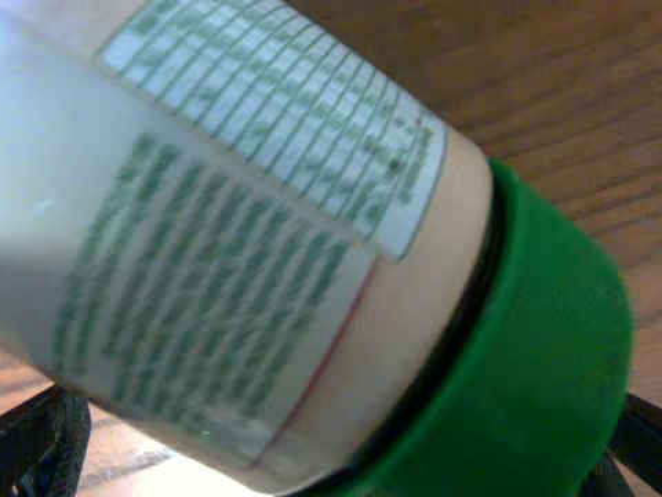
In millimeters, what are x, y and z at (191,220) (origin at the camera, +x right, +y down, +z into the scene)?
(-17, -3, 53)

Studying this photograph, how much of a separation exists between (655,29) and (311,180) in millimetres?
112

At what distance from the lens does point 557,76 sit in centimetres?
11.3

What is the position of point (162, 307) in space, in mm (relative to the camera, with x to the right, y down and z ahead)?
(-21, 7, 54)

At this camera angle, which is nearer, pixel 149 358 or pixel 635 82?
pixel 149 358

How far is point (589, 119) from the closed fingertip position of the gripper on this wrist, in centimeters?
10.0

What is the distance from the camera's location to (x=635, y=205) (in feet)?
0.400

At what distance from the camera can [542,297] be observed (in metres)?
0.062

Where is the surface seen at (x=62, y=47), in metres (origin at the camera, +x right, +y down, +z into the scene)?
(-0.032, -0.024, 0.050)

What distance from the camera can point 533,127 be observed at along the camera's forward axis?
11.5 centimetres

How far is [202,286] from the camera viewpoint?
0.054 metres

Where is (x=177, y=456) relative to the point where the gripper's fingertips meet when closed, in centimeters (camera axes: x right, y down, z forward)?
(-3.5, 2.1, 2.2)

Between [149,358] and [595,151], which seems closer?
[149,358]

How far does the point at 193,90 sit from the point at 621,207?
11.6 centimetres

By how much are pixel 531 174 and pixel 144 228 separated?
99mm

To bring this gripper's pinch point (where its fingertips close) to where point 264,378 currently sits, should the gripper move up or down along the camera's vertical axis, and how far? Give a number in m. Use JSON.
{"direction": "up", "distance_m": 0.018}

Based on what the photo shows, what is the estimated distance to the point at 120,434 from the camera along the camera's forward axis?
0.376 feet

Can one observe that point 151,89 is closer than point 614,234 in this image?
Yes

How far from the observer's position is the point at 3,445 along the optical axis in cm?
6.5

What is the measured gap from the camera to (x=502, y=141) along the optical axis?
0.114 m

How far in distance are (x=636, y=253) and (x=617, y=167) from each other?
2.4cm

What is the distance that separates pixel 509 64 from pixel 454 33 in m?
0.016

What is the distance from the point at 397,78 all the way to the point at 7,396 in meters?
0.126

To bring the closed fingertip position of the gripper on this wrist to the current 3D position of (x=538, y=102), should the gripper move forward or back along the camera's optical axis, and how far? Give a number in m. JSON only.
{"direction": "forward", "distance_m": 0.019}

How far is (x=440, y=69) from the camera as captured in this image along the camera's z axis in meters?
0.109
